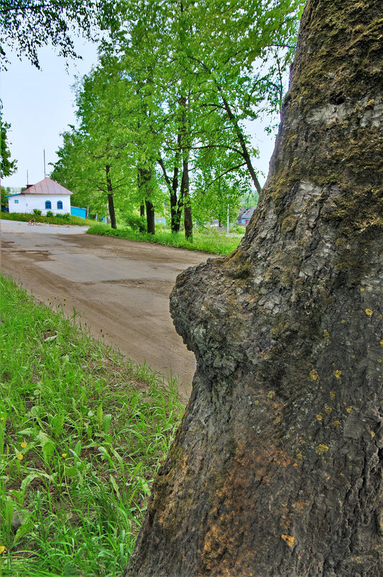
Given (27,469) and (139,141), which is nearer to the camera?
(27,469)

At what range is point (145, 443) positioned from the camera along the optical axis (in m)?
2.68

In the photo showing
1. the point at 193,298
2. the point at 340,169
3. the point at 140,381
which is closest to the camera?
the point at 340,169

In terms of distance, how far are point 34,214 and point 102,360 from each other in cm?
5198

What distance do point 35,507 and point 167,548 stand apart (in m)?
1.05

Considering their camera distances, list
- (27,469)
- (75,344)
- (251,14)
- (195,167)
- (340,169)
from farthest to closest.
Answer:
(195,167)
(251,14)
(75,344)
(27,469)
(340,169)

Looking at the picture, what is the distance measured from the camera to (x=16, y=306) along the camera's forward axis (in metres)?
5.55

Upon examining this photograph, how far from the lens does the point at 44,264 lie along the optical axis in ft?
34.9

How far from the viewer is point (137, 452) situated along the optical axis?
254 cm

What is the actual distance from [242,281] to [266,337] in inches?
7.9

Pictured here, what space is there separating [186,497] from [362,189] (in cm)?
109

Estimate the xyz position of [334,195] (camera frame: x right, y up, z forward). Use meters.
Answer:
(0.40, 0.26, 1.04)

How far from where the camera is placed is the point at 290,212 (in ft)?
3.65

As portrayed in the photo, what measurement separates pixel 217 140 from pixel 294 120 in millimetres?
12904

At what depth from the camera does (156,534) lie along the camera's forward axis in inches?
50.3

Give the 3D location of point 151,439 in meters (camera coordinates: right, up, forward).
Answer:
(-0.29, -1.11, 2.71)

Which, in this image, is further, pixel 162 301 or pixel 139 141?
pixel 139 141

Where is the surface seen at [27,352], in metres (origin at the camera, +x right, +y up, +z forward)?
(-1.75, -0.68, 3.91)

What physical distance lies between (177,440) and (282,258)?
0.77 meters

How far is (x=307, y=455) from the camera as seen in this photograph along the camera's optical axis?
1.03m

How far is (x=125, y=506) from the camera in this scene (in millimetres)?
2031

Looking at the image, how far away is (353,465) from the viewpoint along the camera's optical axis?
99 centimetres

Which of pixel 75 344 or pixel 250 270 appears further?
pixel 75 344
